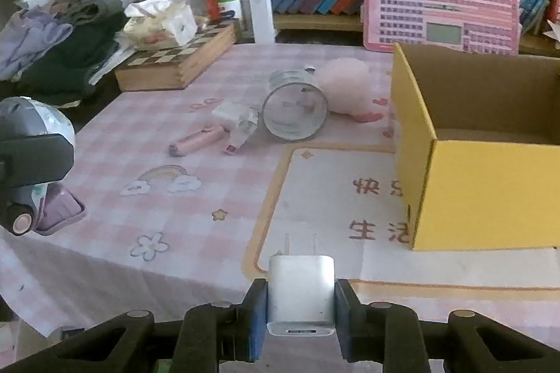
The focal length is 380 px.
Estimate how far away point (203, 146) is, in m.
0.48
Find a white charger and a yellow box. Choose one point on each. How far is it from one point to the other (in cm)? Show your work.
White charger: at (301, 280), depth ≈ 13.8 cm
Yellow box: at (514, 151), depth ≈ 24.3 cm
Gap across the image ≈ 16.8 cm
Depth gap = 24.3 − 13.8 = 10.5 cm
Straight-line distance = √(gap across the image² + depth gap²) = √(16.8² + 10.5²) = 19.8 cm
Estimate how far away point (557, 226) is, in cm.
29.2
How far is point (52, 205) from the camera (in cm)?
14.8
